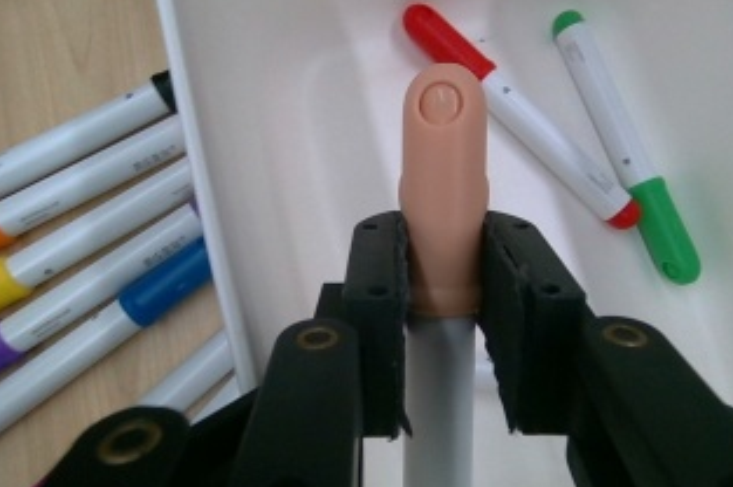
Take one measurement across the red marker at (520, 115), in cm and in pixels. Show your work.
Actual size ~ 13.4 cm
Edges: (406, 7), (634, 223)
Size in the image = sqrt((634 - 406)**2 + (223 - 7)**2) = 314 px
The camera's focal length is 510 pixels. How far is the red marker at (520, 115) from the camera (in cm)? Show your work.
Depth = focal length * actual size / size in the image = 510 * 13.4 / 314 = 21.8 cm
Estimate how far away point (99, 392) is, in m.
0.196
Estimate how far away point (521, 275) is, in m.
0.080
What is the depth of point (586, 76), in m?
0.230
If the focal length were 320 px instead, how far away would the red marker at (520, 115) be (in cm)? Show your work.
Depth = focal length * actual size / size in the image = 320 * 13.4 / 314 = 13.7 cm
